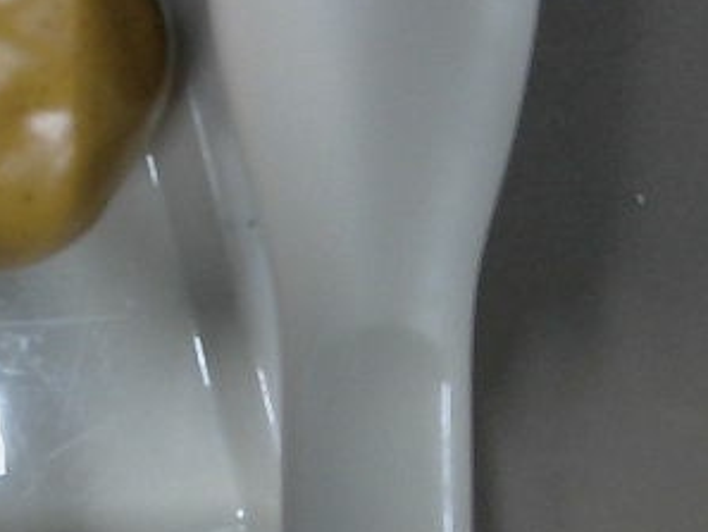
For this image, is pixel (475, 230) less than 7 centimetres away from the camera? Nope.
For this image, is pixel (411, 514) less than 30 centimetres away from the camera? Yep.
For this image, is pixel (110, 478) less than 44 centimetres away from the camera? Yep.
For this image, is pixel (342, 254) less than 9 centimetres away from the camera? Nope.
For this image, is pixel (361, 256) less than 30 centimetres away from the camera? Yep.
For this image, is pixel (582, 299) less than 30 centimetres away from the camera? Yep.
